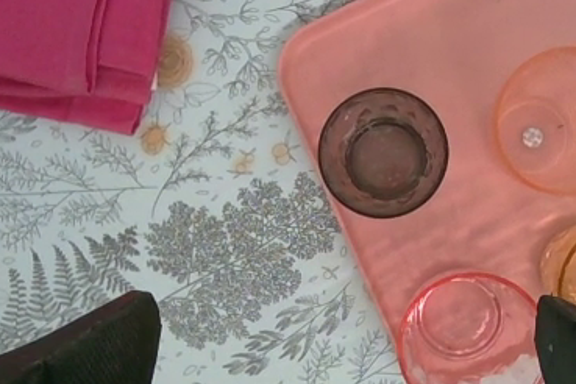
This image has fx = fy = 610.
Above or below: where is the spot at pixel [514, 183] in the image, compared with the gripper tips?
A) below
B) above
B
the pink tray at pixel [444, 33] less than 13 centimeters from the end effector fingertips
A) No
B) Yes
A
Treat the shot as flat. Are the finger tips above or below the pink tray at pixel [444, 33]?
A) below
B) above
A
